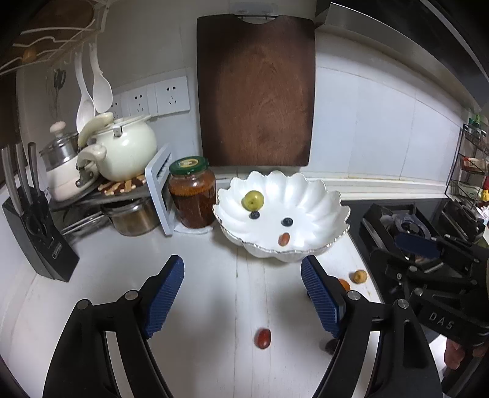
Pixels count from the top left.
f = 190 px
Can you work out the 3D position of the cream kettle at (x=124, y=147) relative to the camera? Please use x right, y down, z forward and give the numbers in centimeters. -23.2, -12.1, 30.7
